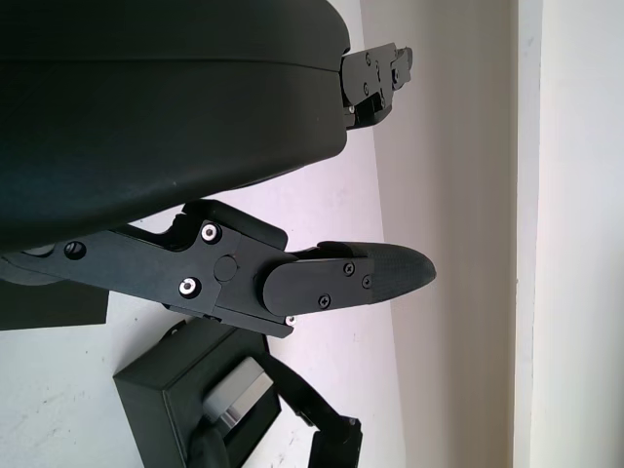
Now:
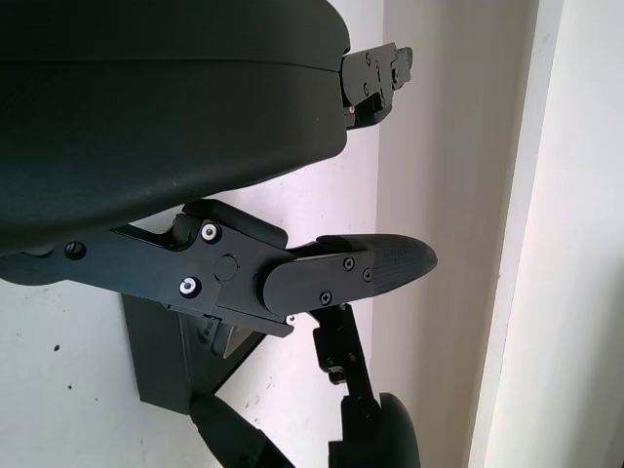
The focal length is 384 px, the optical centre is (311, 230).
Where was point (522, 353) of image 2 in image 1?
[553, 353]
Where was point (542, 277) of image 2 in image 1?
[563, 275]
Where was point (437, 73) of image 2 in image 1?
[425, 87]
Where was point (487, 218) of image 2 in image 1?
[497, 224]
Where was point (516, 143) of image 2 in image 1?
[515, 147]
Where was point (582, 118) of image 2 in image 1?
[581, 112]
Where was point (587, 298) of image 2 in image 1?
[614, 292]
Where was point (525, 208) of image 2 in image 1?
[533, 210]
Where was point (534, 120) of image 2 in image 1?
[530, 122]
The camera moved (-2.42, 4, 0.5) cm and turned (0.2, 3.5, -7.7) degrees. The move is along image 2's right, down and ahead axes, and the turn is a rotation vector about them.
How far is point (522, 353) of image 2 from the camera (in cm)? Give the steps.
Same point in image 1: (553, 353)
Lens distortion: small
With the camera's turn undone = (553, 353) rotated by (-0.2, -3.5, 7.7) degrees = (504, 379)
Disparity in y = 379 - 353 = 26 px
Pixels from centre = 379 - 230 = 149 px
Depth = (focal length * move down - pixels from centre * move ahead) / disparity = (384 * 4 - 149 * 0.5) / 26 = (1536 - 74.5) / 26 = 1461.5 / 26 = 56.2 cm
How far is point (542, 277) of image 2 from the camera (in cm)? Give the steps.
Same point in image 1: (563, 275)
Lens distortion: small
With the camera's turn undone = (563, 275) rotated by (-0.2, -3.5, 7.7) degrees = (523, 305)
Disparity in y = 305 - 277 = 28 px
Pixels from centre = 305 - 230 = 75 px
Depth = (focal length * move down - pixels from centre * move ahead) / disparity = (384 * 4 - 75 * 0.5) / 28 = (1536 - 37.5) / 28 = 1498.5 / 28 = 53.5 cm
